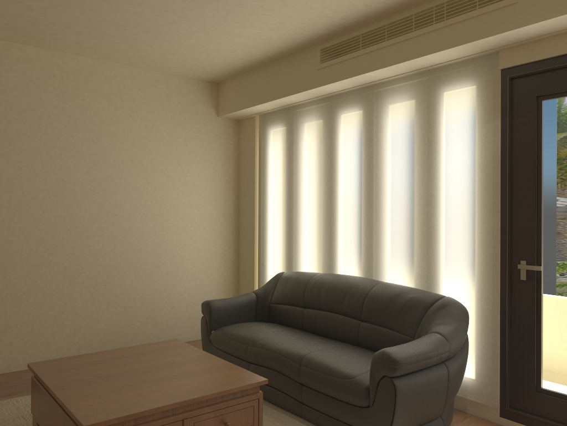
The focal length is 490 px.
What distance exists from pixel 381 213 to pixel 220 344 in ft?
5.91

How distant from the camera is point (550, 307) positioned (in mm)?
3213

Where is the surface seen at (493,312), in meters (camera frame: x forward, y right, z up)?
(3.44, 1.47, -0.70)

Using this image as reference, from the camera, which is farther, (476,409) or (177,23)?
(177,23)

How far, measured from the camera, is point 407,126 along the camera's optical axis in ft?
13.2

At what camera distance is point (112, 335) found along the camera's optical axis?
199 inches

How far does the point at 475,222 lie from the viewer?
354cm

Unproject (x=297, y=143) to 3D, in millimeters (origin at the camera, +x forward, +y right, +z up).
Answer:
(5115, 147, 724)

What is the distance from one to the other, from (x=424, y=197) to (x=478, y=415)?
164 centimetres

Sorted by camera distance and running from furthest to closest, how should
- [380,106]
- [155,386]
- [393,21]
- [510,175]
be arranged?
[380,106]
[393,21]
[510,175]
[155,386]

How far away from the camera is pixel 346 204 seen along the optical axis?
455 centimetres

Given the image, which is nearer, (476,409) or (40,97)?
(476,409)

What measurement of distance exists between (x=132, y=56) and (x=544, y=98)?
145 inches

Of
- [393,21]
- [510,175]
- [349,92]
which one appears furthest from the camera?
[349,92]

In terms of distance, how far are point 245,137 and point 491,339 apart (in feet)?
11.8

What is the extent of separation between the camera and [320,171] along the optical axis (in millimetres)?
4840

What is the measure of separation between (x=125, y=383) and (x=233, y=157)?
11.8ft

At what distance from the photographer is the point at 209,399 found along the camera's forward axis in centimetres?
267

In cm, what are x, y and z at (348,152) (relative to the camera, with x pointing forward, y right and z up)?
(454, 60, 56)

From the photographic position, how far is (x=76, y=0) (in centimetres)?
359

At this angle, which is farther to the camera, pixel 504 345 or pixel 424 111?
pixel 424 111

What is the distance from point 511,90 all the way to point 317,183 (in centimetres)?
201

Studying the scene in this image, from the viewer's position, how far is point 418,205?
393 cm
